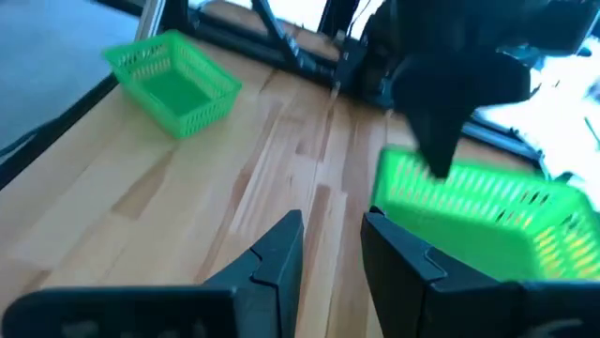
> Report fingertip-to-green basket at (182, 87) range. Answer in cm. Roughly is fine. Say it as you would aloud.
forty-three centimetres
